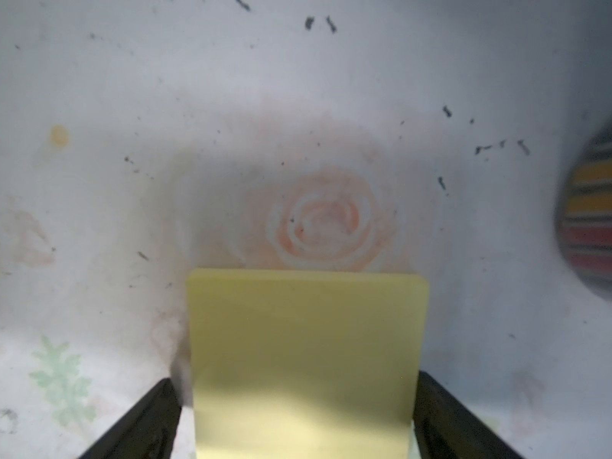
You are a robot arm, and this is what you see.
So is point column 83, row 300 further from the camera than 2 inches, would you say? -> yes
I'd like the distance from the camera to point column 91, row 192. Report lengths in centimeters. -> around 8.0 centimeters
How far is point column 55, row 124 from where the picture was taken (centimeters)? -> around 7.6 centimeters
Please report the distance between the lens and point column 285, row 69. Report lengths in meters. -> around 0.079 meters
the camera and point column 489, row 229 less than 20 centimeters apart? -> yes
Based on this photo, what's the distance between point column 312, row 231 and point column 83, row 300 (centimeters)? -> around 8.5 centimeters
